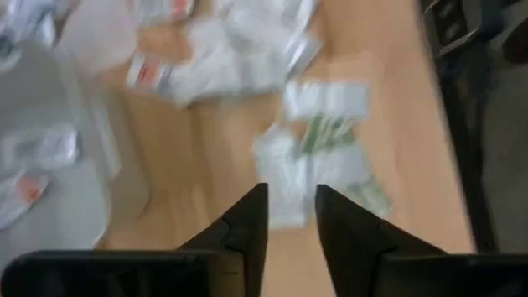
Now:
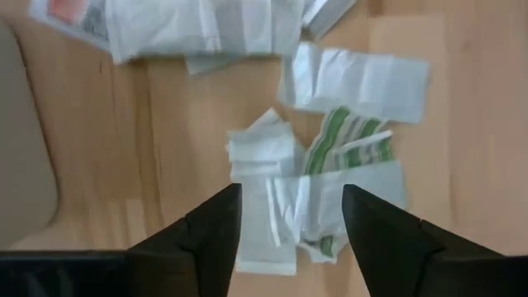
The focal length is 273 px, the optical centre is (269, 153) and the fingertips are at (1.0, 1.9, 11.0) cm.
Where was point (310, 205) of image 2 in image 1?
[306, 178]
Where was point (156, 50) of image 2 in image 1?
[203, 96]
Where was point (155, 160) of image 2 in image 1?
[207, 164]
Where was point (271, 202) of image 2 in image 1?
[281, 178]
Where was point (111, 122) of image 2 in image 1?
[178, 143]
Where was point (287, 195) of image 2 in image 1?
[290, 173]
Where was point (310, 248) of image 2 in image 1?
[309, 205]
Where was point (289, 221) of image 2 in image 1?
[294, 189]
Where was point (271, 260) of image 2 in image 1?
[286, 215]
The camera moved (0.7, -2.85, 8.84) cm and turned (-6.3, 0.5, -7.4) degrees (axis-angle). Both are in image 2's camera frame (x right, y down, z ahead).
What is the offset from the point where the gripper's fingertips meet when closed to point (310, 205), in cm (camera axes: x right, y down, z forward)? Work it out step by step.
Same point in image 1: (306, 178)
Lens distortion: small
With the camera's turn undone = (306, 178) rotated by (6.3, -0.5, 7.4) degrees = (302, 152)
Disparity in y = 152 - 205 = -53 px
Pixels from centre = 152 - 153 = -1 px
Depth = (focal length * move down - pixels from centre * move ahead) / disparity = (273 * (-2.85) - (-1) * 8.84) / (-53) = (-778.05 - (-8.84)) / (-53) = -769.21 / (-53) = 14.5 cm
Right of the camera = (x - centre x) * depth / focal length = (310 - 269) * 14.5 / 273 = 2.2 cm
Down from the camera = (y - centre y) * depth / focal length = (205 - 153) * 14.5 / 273 = 2.8 cm
From the fingertips = (right, down, depth) - fingertips = (2.2, 2.8, 14.5) - (1.0, 1.9, 11.0) = (1.2, 0.9, 3.5) cm
Between the fingers? no
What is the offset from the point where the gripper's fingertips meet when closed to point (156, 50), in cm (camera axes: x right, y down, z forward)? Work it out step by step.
Same point in image 1: (203, 96)
Lens distortion: small
With the camera's turn undone = (203, 96) rotated by (6.3, -0.5, 7.4) degrees = (208, 55)
Disparity in x = 208 - 156 = 52 px
Pixels from centre = 208 - 269 = -61 px
Depth = (focal length * move right - pixels from centre * move ahead) / disparity = (273 * 0.7 - (-61) * 8.84) / 52 = (191.1 - (-539.24)) / 52 = 730.34 / 52 = 14.0 cm
Right of the camera = (x - centre x) * depth / focal length = (156 - 269) * 14.0 / 273 = -5.8 cm
Down from the camera = (y - centre y) * depth / focal length = (50 - 153) * 14.0 / 273 = -5.3 cm
From the fingertips = (right, down, depth) - fingertips = (-5.8, -5.3, 14.0) - (1.0, 1.9, 11.0) = (-6.8, -7.2, 3.0) cm
Between the fingers? no
